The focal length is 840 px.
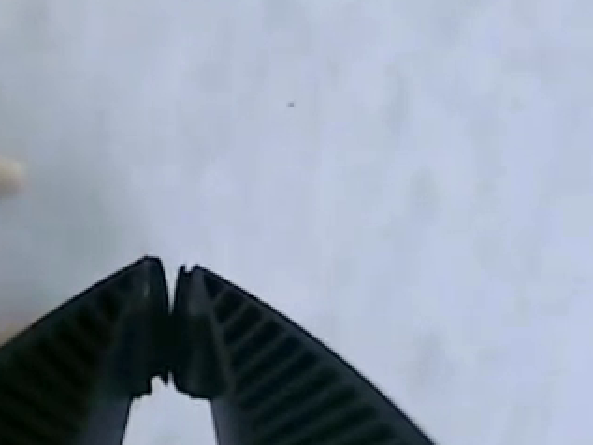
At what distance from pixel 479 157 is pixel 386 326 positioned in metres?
0.044

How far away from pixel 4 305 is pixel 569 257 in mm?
126

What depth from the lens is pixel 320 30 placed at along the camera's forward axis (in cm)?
17.9

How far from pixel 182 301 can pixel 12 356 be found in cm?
3.0

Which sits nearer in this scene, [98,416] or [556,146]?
[98,416]

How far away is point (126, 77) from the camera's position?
164 millimetres

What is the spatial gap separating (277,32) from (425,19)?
0.035 meters

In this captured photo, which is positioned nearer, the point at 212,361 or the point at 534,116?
the point at 212,361

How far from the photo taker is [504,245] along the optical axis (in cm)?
19.5

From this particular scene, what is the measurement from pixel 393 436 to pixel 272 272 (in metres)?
0.080

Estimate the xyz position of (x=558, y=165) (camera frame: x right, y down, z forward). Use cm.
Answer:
(6.0, -1.3, 20.0)

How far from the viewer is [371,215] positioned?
183 mm

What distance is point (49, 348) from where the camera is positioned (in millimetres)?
112

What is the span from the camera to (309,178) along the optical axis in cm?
17.8

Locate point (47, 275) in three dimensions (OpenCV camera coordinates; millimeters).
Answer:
(-47, 10, 158)

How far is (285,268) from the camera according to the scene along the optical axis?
176mm

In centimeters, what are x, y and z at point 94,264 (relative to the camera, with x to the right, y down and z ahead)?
(-3.9, 0.8, 16.1)

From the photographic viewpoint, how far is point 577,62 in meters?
0.201

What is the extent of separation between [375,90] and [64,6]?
0.067 m

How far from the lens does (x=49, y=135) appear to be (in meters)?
0.159
